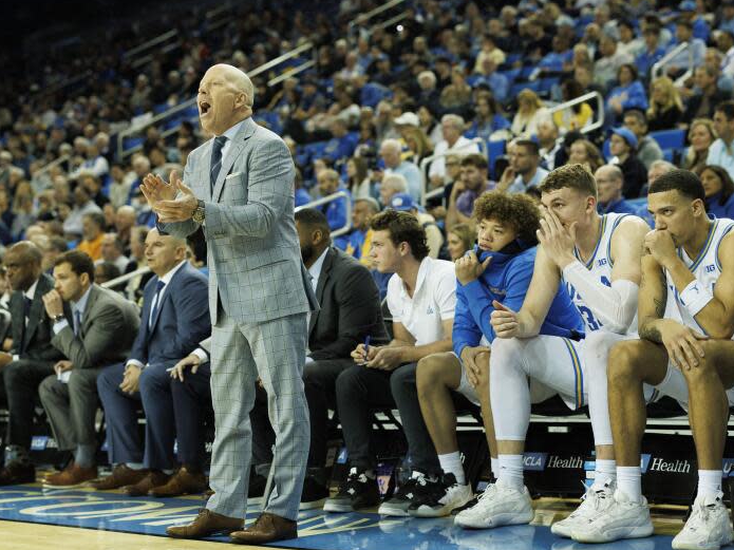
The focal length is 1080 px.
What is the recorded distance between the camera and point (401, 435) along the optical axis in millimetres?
5263

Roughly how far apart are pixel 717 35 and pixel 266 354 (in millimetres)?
7315

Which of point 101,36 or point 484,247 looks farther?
point 101,36

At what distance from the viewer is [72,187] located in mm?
14259

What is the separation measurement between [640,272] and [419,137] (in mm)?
5922

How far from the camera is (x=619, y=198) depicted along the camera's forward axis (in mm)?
6115

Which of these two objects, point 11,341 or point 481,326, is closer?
point 481,326

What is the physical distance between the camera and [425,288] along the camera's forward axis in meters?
5.11

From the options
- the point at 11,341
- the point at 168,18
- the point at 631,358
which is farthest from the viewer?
the point at 168,18

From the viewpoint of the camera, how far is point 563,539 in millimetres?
3878

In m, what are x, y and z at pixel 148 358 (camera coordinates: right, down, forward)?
(-1.18, 0.45, 5.81)

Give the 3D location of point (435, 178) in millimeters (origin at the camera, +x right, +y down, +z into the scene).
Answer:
(591, -827, 9285)

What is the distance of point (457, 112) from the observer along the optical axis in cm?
1114

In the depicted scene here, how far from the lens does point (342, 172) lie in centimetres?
1137

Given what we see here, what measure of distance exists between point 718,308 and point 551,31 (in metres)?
9.02

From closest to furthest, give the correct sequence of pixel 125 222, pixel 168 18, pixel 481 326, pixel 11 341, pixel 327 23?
pixel 481 326 < pixel 11 341 < pixel 125 222 < pixel 327 23 < pixel 168 18

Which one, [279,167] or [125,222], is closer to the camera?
[279,167]

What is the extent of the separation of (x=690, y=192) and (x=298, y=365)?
1.57 meters

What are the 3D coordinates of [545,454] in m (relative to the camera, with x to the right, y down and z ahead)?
(0.79, 0.80, 4.78)

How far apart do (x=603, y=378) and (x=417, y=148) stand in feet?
20.4

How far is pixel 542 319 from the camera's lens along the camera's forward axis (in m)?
4.28

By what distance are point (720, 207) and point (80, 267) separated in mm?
3678

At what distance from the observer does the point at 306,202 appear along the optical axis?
9906mm
